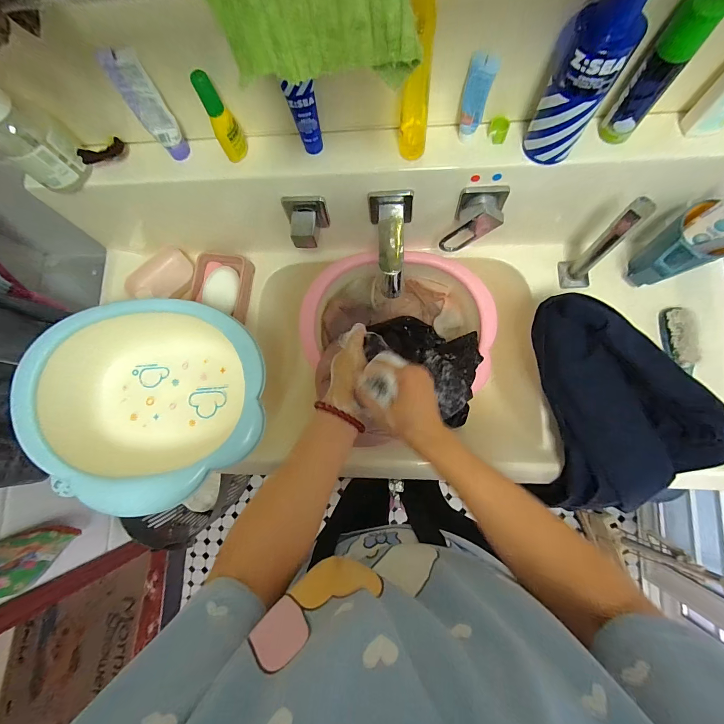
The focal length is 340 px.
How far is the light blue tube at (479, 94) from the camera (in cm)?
37.2
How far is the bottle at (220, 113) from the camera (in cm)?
38.7
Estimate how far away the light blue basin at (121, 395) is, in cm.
50.4
